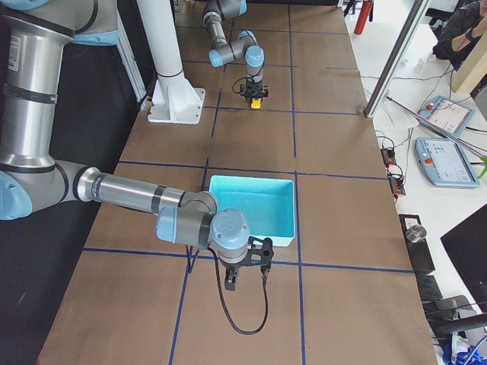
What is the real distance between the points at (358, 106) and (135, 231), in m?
1.247
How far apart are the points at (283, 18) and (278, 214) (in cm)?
162.3
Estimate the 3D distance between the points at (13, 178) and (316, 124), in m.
1.220
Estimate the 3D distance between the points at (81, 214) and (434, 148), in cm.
169.1
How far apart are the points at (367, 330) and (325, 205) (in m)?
0.455
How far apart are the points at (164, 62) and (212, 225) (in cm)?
93.7
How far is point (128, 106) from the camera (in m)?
1.553
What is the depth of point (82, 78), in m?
1.080
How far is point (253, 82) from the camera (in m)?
1.295
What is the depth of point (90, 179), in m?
0.724
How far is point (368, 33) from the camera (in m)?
2.119
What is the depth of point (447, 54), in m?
1.884
